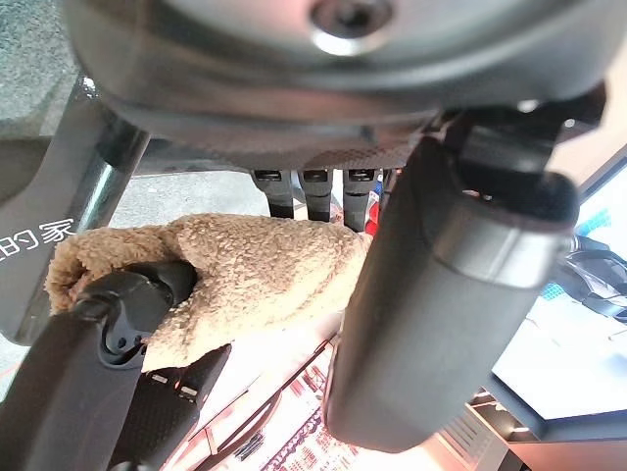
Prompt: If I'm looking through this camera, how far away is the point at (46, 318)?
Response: 34.0 cm

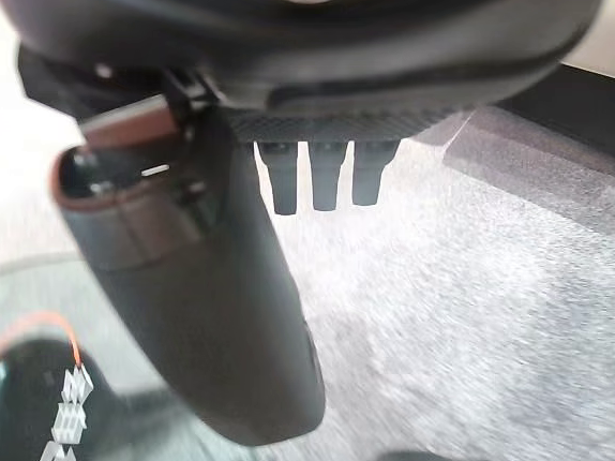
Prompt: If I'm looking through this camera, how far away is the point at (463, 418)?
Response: 47.8 cm

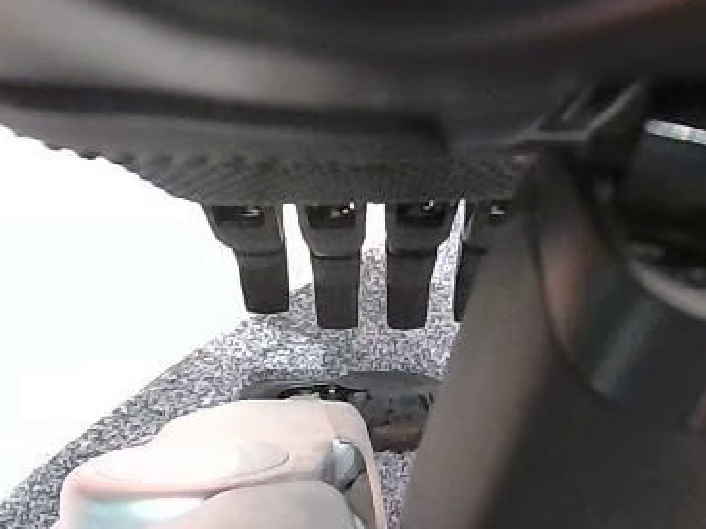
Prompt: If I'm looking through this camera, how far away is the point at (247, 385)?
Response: 48.9 cm

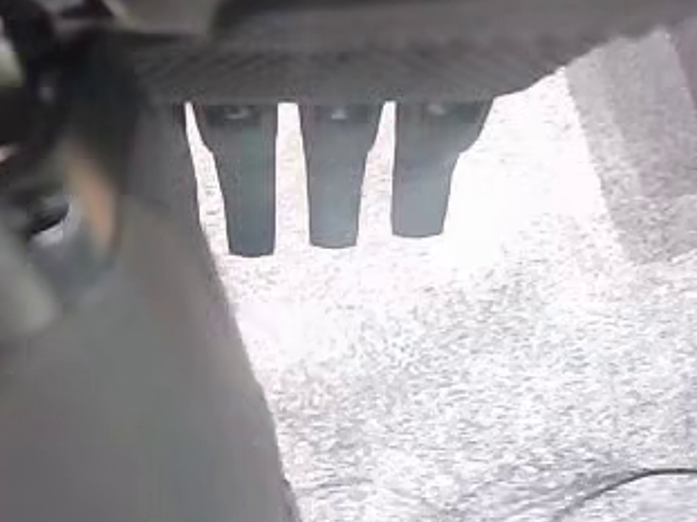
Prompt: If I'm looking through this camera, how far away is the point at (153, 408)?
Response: 6.2 cm

